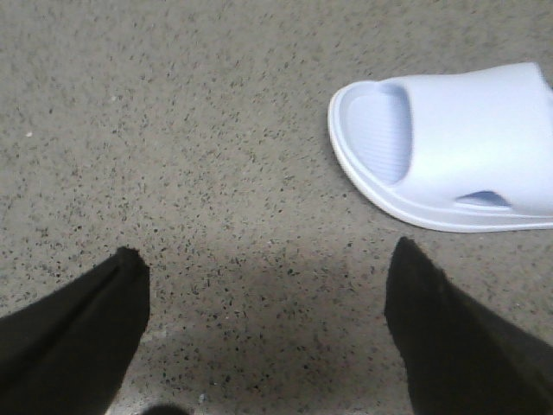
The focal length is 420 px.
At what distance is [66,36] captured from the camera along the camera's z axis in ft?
1.077

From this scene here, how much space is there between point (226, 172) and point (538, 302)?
0.674 ft

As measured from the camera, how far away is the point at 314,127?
300 millimetres

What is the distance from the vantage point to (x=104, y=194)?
0.273 m

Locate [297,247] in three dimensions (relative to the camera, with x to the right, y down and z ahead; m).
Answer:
(0.013, 0.037, 0.262)

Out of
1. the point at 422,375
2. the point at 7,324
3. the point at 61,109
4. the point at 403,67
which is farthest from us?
the point at 403,67

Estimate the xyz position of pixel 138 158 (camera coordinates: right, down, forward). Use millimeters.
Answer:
(-93, -20, 285)

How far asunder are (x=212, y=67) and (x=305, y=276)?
6.73 inches

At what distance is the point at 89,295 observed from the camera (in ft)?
0.274

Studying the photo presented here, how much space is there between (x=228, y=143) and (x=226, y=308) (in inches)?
4.33

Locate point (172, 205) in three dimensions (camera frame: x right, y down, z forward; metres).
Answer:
(-0.067, 0.011, 0.271)

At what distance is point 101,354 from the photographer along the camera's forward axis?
8.7cm

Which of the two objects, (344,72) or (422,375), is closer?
(422,375)

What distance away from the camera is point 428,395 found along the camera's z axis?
3.66 inches

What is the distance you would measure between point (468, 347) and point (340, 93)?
219 millimetres

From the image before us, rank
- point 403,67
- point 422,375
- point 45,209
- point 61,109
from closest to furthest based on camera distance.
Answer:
1. point 422,375
2. point 45,209
3. point 61,109
4. point 403,67

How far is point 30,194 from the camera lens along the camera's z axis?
27.2 centimetres

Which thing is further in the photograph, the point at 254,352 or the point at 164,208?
the point at 164,208

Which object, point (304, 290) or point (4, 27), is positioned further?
point (4, 27)

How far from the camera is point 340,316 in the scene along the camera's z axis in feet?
0.804

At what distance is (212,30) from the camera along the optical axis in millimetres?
334

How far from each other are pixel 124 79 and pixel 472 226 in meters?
0.257

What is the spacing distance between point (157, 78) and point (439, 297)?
27.5 centimetres
